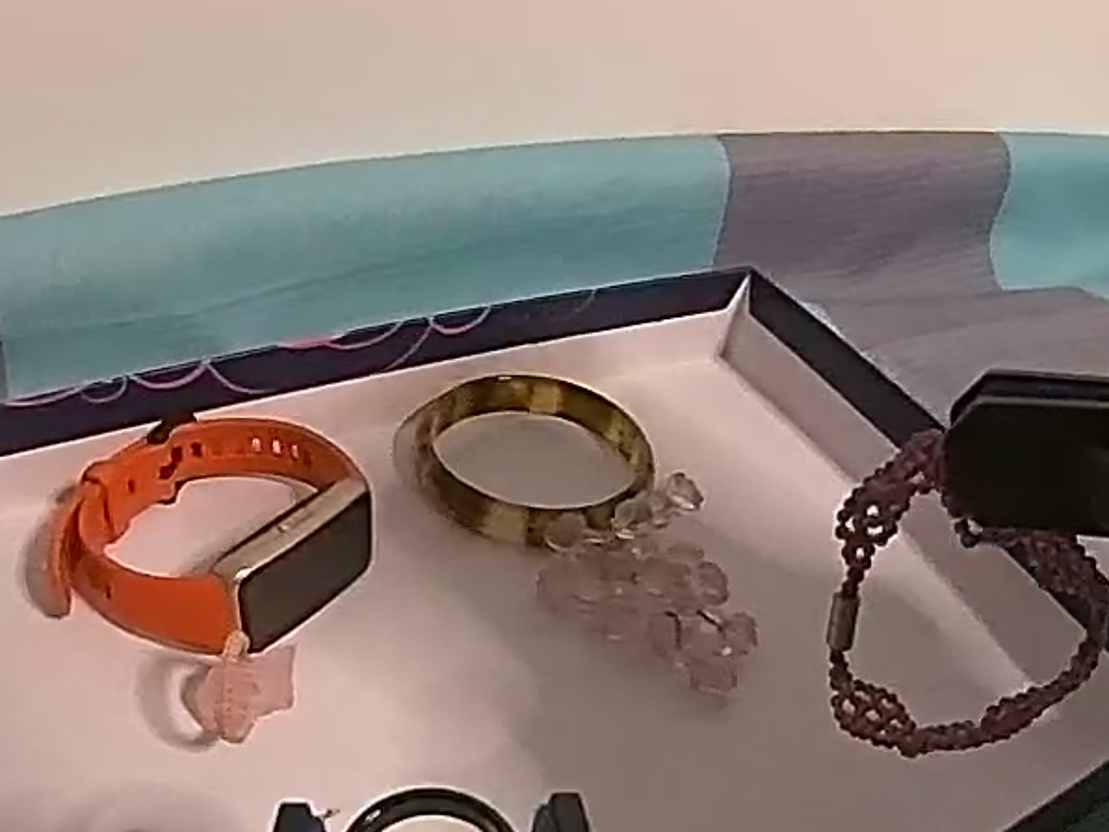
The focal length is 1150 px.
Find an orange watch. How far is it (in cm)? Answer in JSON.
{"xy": [316, 546], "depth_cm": 24.2}
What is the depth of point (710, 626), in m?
0.249
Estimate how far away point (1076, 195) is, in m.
0.478
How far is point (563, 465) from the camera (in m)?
0.300
